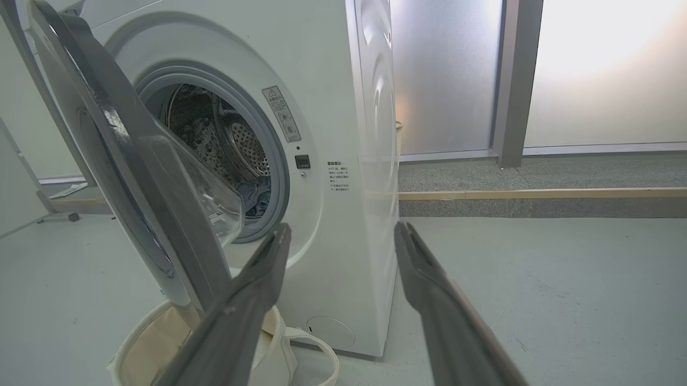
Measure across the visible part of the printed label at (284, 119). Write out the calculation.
True size ≈ 8.4 cm
Edge pixels: (269, 88), (295, 140)
Apparent size = sqrt((295 - 269)^2 + (140 - 88)^2) = 58 px
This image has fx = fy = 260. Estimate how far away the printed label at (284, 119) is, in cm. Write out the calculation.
Distance = focal length * true size / apparent size = 260 * 8.4 / 58 = 37.7 cm
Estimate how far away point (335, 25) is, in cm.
31.6
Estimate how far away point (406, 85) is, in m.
1.206
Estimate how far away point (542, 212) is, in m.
0.986
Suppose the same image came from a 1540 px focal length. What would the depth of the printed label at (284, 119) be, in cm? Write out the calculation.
Distance = focal length * true size / apparent size = 1540 * 8.4 / 58 = 223.0 cm
